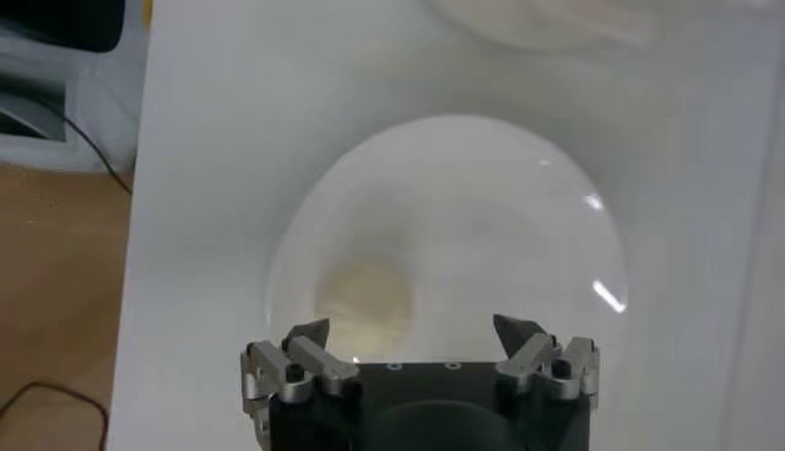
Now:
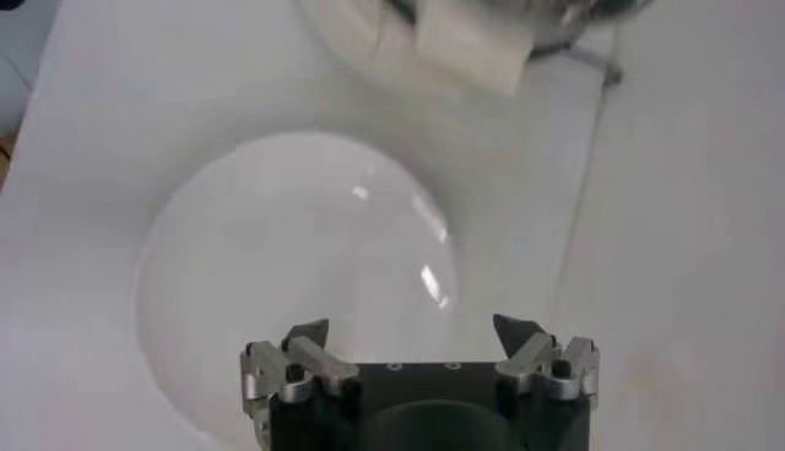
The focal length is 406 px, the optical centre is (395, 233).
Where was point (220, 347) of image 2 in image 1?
hidden
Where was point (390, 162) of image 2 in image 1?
[532, 137]
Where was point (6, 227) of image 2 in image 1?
[139, 272]
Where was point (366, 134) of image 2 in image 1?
[495, 107]
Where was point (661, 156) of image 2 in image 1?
out of view
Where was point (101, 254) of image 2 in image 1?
[230, 289]
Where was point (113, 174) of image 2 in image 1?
[229, 200]
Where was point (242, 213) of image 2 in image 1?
[368, 224]
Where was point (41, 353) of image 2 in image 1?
[190, 399]
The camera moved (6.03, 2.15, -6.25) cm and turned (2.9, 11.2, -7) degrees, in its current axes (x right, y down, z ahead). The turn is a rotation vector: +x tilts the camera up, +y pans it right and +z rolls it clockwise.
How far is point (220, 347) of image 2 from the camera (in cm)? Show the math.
Same point in image 1: hidden, so can't triangulate
Depth by eye ~ 38.2 cm
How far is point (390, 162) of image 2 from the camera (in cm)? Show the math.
Same point in image 1: (532, 137)
Lens distortion: small
With the camera's turn undone = (532, 137) rotated by (-2.9, -11.2, 7) degrees = (456, 174)
Disparity in x = 456 - 390 = 66 px
Pixels from centre = 456 - 395 = 61 px
Depth = (focal length * move right - pixels from centre * move ahead) / disparity = (406 * 6.03 - 61 * (-6.25)) / 66 = (2448.18 - (-381.25)) / 66 = 2829.43 / 66 = 42.9 cm
